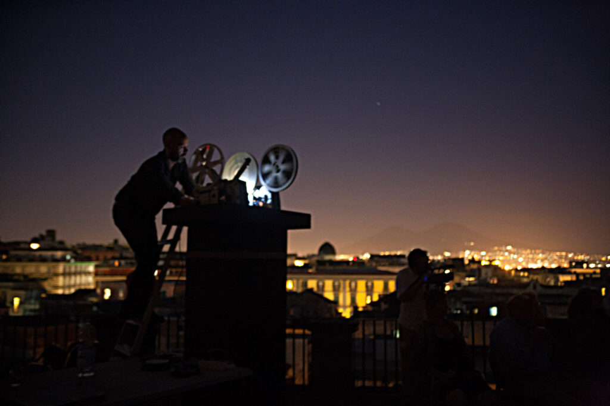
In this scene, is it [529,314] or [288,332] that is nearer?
[529,314]

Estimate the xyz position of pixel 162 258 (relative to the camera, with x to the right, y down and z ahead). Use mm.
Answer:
(-1324, 519, 4523)

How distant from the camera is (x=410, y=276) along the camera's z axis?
521 centimetres

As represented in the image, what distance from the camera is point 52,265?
3110 inches

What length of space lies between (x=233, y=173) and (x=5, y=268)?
8821 cm

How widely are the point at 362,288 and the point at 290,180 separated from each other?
244 ft

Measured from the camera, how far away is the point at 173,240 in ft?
14.4

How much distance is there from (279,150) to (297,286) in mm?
75455

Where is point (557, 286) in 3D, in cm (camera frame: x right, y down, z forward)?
(2437, 801, 4678)

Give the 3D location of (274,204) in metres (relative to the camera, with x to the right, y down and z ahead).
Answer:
(-0.27, 0.01, 4.32)

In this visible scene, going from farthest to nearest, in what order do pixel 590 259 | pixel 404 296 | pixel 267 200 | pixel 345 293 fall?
pixel 345 293 → pixel 590 259 → pixel 404 296 → pixel 267 200

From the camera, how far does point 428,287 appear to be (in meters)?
5.07

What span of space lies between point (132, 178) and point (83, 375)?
1.80m

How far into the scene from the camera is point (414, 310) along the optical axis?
199 inches

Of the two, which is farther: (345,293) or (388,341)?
(345,293)

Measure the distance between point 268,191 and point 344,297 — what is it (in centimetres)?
7496

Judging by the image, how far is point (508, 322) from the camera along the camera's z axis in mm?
4703

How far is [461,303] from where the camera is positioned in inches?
1571

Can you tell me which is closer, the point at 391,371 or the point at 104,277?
the point at 391,371

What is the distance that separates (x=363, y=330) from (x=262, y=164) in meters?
2.77

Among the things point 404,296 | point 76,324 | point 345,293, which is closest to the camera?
point 404,296

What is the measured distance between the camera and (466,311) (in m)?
30.0

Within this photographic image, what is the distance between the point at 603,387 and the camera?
183 inches
